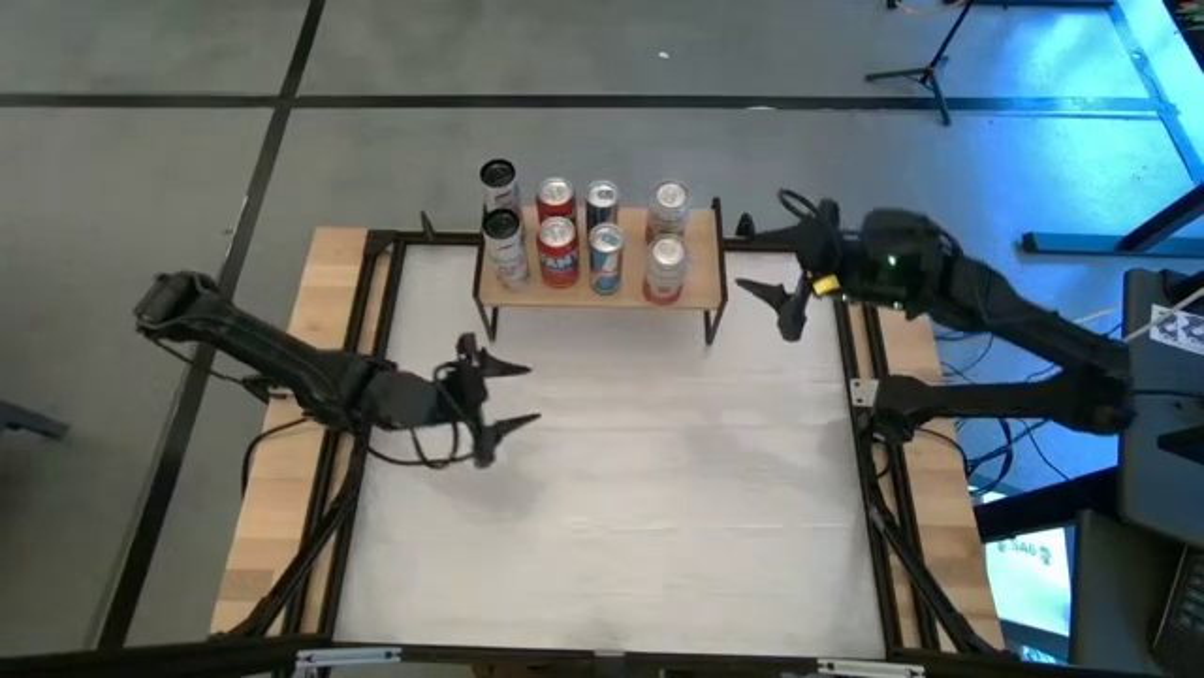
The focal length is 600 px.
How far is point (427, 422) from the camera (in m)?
0.777
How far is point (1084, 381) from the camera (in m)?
0.677
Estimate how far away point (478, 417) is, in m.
0.809
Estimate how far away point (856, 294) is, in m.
0.703
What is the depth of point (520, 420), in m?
0.821
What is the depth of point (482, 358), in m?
0.832
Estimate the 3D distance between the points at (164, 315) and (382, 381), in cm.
29.3
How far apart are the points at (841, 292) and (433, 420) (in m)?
0.533
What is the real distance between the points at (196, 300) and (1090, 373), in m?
1.060
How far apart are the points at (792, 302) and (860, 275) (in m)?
0.080
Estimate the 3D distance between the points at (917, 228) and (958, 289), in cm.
8.2
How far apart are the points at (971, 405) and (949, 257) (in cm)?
28.3
